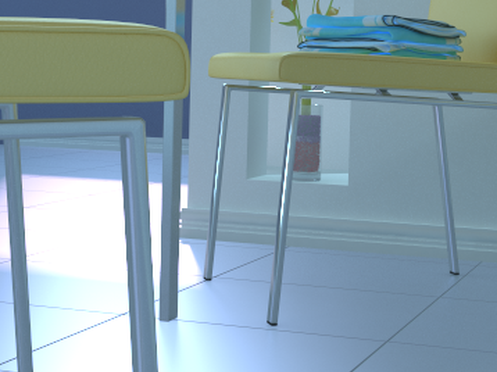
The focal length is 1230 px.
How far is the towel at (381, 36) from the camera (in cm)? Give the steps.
Endpoints: (299, 34), (461, 38)
Real size ~ 25.2 cm
Apparent size = sqrt((461 - 299)**2 + (38 - 34)**2) = 162 px
Depth = focal length * real size / apparent size = 1230 * 25.2 / 162 = 191.3 cm
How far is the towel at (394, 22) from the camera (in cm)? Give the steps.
Endpoints: (306, 26), (457, 28)
Real size ~ 23.5 cm
Apparent size = sqrt((457 - 306)**2 + (28 - 26)**2) = 151 px
Depth = focal length * real size / apparent size = 1230 * 23.5 / 151 = 191.4 cm
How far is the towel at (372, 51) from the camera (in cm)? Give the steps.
Endpoints: (299, 48), (459, 55)
Real size ~ 25.1 cm
Apparent size = sqrt((459 - 299)**2 + (55 - 48)**2) = 160 px
Depth = focal length * real size / apparent size = 1230 * 25.1 / 160 = 193.0 cm
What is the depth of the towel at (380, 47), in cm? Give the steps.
Endpoints: (299, 45), (463, 49)
Real size ~ 25.7 cm
Apparent size = sqrt((463 - 299)**2 + (49 - 45)**2) = 164 px
Depth = focal length * real size / apparent size = 1230 * 25.7 / 164 = 192.8 cm
